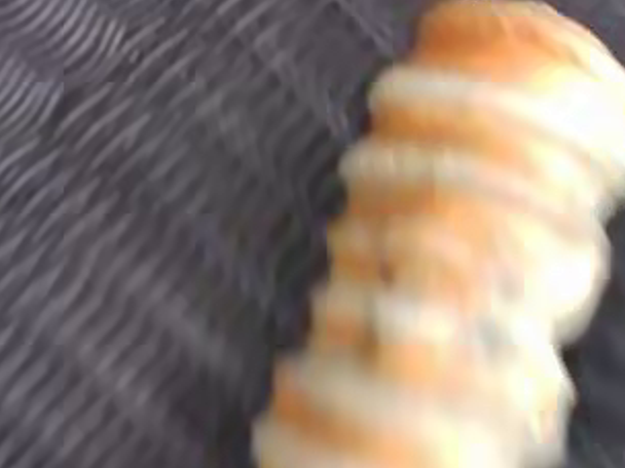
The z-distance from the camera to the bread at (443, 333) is 10.1 in.
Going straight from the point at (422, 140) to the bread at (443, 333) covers 1.8 in.
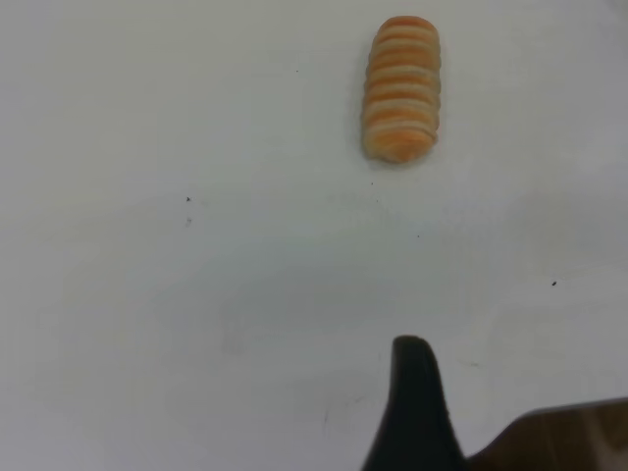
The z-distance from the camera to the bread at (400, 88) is 19.8 in.
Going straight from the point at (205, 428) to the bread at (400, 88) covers 12.2 in.
